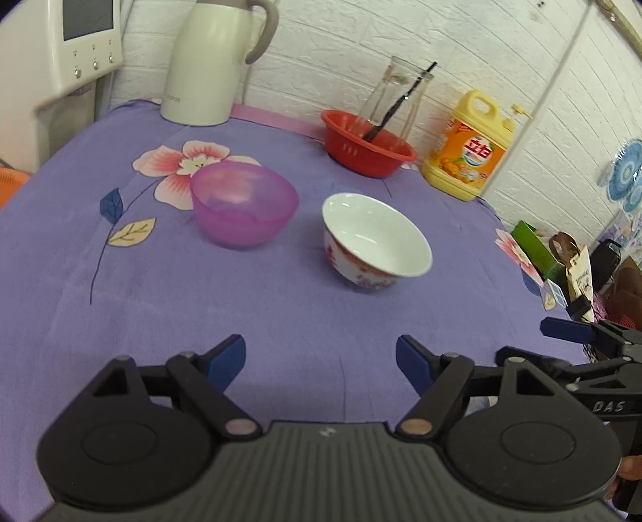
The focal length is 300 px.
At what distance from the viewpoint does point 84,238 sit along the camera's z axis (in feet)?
0.628

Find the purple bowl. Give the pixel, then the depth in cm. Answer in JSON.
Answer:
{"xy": [244, 209], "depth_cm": 30.1}

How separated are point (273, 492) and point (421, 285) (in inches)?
12.07

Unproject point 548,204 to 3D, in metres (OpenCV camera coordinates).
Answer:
(0.735, -0.213, 0.801)

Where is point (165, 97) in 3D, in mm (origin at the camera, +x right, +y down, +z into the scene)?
(-270, -277, 377)

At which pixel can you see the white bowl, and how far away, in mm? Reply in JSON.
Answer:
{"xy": [375, 241], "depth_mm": 318}

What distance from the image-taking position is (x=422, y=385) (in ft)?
0.365

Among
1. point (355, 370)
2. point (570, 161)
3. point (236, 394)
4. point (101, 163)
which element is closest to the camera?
point (236, 394)

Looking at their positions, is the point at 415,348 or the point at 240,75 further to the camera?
the point at 240,75

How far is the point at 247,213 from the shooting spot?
11.71 inches

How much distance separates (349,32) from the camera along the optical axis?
44.1 cm

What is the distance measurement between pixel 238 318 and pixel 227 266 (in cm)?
5.1

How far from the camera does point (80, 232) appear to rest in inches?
7.59

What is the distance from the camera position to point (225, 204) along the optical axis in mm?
294

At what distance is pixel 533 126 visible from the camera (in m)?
0.597

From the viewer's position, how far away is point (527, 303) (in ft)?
1.329

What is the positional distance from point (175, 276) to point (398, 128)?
1.415ft

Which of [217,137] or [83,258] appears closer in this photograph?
[83,258]

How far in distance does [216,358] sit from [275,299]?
131 mm
